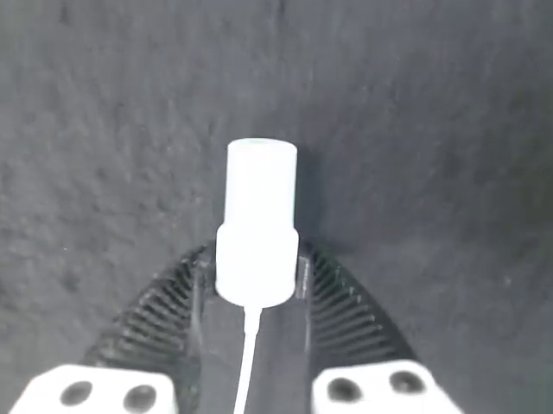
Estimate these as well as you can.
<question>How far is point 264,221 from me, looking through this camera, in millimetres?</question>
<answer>99 mm</answer>
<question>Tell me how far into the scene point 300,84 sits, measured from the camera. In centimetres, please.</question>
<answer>9.5 cm</answer>
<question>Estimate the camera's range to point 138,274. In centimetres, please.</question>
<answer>12.7 cm</answer>
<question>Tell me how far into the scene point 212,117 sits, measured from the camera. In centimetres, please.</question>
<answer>10.1 cm</answer>
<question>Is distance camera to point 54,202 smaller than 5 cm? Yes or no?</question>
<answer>no</answer>
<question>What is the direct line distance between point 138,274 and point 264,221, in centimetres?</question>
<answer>5.3 cm</answer>
